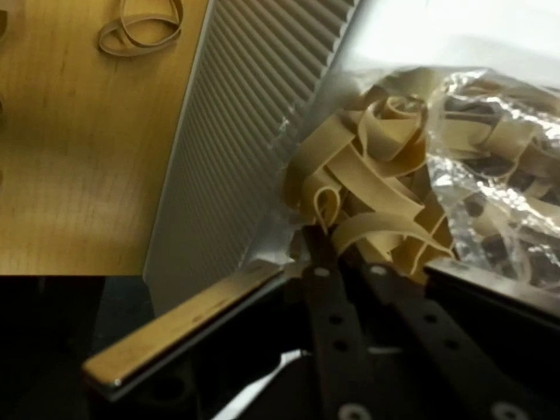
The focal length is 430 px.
Camera distance of the spot at (249, 240)? No need to be exact. Spell it out.
Answer:
Nine inches
Camera distance of the spot at (168, 94)? No need to be exact. Spell it out.
Answer:
Thirteen inches
Camera distance of the spot at (130, 375)? No need to be exact. Spell it out.
Answer:
Three inches
